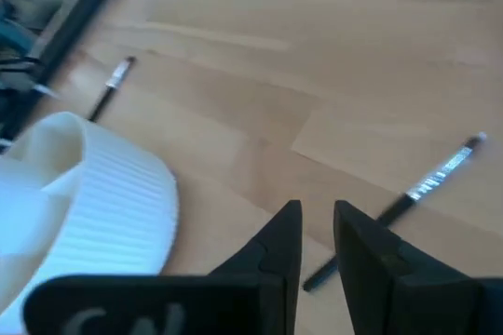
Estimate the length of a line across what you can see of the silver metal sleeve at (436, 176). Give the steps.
True size ~ 4.5 cm
Edges: (410, 197), (472, 150)
Size in the image = sqrt((472 - 410)**2 + (197 - 150)**2) = 78 px
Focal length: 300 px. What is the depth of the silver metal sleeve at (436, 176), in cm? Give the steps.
Distance = focal length * true size / size in the image = 300 * 4.5 / 78 = 17.3 cm
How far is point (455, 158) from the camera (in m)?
0.18
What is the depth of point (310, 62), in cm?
26.1
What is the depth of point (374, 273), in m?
0.07
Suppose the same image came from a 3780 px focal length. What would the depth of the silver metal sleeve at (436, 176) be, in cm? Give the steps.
Distance = focal length * true size / size in the image = 3780 * 4.5 / 78 = 218.1 cm
